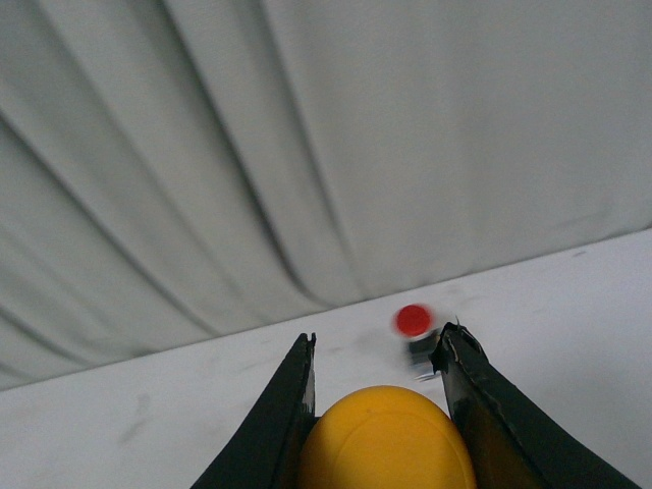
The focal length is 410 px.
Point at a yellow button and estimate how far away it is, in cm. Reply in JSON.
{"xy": [383, 437], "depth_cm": 7.6}
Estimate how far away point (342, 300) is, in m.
0.52
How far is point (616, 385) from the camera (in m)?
0.34
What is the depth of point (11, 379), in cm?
65.4
